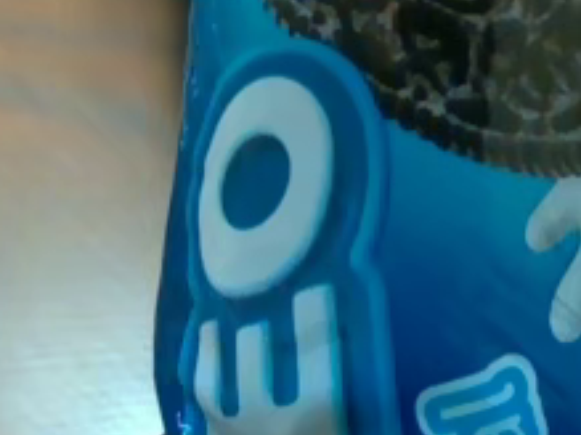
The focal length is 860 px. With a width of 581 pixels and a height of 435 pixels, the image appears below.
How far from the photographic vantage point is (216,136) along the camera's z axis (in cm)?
7.2

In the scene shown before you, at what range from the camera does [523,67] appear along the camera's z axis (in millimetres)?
65

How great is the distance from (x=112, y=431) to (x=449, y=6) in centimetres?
19.1

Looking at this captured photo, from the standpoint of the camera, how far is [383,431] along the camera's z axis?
67mm

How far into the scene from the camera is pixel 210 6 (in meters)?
0.07

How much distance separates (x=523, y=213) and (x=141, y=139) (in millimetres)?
167

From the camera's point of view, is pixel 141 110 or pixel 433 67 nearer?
pixel 433 67

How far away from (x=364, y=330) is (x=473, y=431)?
1.1cm

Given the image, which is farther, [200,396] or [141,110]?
[141,110]

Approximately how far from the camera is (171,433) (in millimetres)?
77

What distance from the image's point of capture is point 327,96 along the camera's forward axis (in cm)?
6.7

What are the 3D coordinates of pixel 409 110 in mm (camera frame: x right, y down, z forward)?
(9, -8, 65)

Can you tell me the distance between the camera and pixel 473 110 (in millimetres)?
65

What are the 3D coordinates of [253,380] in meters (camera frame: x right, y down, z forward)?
(-0.003, 0.013, 0.071)

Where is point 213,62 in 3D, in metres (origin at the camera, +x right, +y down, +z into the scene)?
(-0.006, -0.013, 0.073)

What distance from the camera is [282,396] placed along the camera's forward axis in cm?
6.9

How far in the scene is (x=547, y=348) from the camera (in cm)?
6.7
